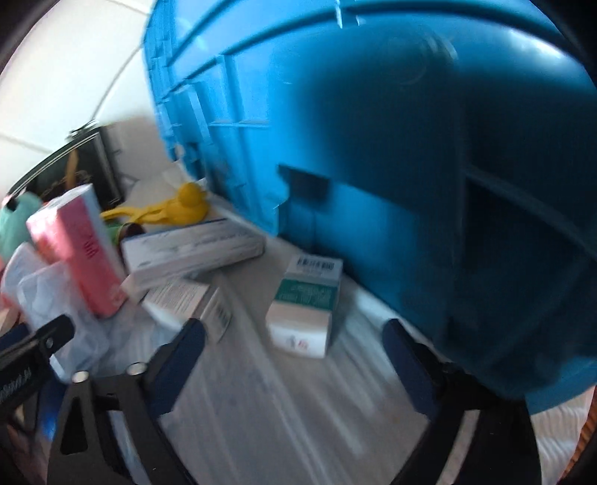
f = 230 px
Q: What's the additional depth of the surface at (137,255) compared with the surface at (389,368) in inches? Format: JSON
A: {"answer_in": 1}
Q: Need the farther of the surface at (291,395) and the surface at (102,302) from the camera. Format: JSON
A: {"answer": "surface at (102,302)"}
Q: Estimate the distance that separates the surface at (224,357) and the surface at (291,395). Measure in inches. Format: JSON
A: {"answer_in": 2}
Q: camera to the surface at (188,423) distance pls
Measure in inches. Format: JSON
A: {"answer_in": 4}
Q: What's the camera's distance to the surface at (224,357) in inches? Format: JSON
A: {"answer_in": 5}
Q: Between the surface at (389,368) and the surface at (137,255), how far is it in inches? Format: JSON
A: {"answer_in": 8}
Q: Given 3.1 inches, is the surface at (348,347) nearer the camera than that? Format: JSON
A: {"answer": false}
